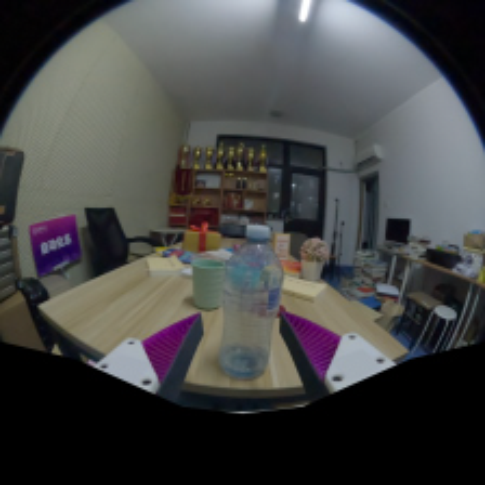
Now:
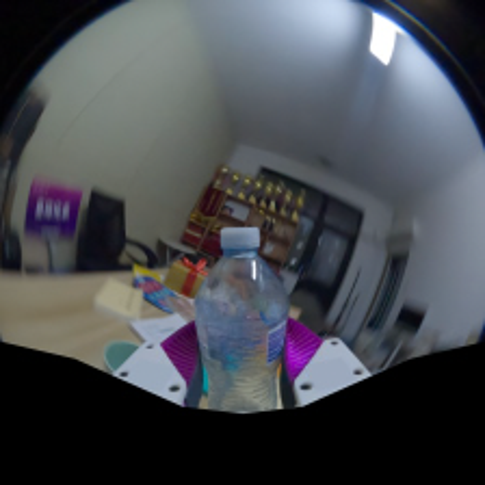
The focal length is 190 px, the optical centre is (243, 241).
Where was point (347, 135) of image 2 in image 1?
[289, 86]
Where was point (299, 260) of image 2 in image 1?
[280, 207]
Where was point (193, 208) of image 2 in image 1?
[170, 193]
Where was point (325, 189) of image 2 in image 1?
[283, 137]
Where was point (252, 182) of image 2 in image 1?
[214, 152]
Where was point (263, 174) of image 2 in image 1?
[221, 141]
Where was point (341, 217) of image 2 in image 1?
[305, 157]
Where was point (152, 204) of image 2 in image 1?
[135, 202]
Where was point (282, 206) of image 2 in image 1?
[248, 164]
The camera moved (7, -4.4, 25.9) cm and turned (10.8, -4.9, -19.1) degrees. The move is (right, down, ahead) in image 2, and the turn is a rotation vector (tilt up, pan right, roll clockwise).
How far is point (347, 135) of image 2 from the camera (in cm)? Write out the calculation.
In image 1: (289, 86)
Lens distortion: too large to triangulate
Depth ≈ 210.2 cm
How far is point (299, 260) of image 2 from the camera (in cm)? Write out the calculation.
In image 1: (280, 207)
Lens distortion: small
Without the rotation = (280, 207) rotated by (-10.8, 4.9, 19.1) degrees = (300, 259)
Parallax in x = 300 - 299 = 1 px, too small to triangulate
Depth ≈ 341.5 cm
